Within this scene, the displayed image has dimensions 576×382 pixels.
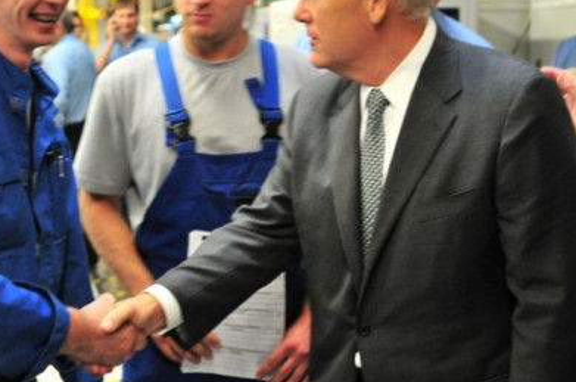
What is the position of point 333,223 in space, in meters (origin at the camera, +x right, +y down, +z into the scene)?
(0.10, 0.07, 2.30)

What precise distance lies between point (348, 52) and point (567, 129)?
48 centimetres

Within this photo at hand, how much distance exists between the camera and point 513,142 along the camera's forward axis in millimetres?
2084

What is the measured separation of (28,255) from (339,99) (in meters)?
0.83

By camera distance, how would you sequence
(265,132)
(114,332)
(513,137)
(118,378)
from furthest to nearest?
1. (118,378)
2. (265,132)
3. (114,332)
4. (513,137)

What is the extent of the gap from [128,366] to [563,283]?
138cm

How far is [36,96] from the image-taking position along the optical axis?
2667mm

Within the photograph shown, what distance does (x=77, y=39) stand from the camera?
9421 millimetres

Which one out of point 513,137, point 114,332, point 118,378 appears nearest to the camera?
point 513,137

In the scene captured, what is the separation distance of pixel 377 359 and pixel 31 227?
91cm

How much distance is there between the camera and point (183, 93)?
299 centimetres

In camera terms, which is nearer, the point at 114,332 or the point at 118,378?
the point at 114,332

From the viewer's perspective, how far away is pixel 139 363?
2.99 meters

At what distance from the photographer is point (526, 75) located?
6.99 ft

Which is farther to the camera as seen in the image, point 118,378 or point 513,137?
point 118,378

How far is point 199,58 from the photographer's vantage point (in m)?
3.02

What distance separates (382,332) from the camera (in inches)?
87.2

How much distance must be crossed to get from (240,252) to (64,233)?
0.51m

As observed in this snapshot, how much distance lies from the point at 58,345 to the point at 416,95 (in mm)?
909

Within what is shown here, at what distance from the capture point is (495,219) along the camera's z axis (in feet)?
7.03

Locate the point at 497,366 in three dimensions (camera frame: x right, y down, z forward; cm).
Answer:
(43, 36, 220)

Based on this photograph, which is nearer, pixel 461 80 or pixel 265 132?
pixel 461 80

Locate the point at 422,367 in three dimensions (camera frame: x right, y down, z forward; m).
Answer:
(0.27, 0.36, 2.18)
